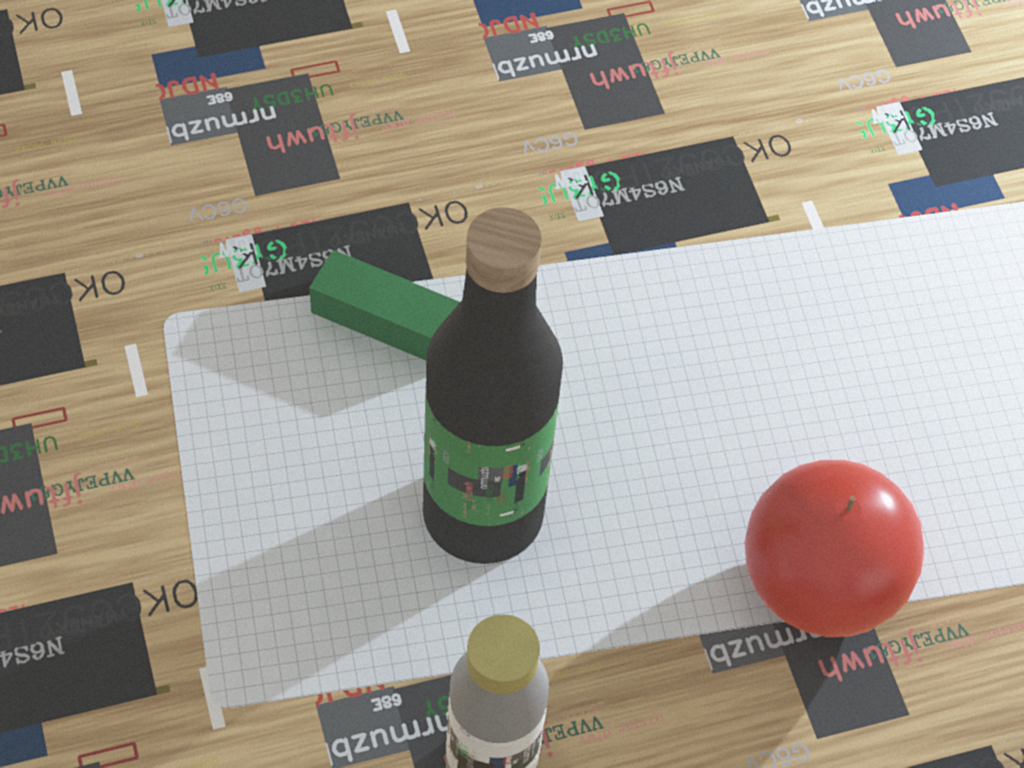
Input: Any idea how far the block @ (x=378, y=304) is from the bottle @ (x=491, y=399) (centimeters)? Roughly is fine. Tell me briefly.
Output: Straight line: 19 cm.
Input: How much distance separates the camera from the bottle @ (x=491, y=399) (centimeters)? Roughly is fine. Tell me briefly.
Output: About 92 cm.
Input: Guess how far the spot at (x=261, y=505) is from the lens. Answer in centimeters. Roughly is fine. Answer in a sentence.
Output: That's 106 cm.
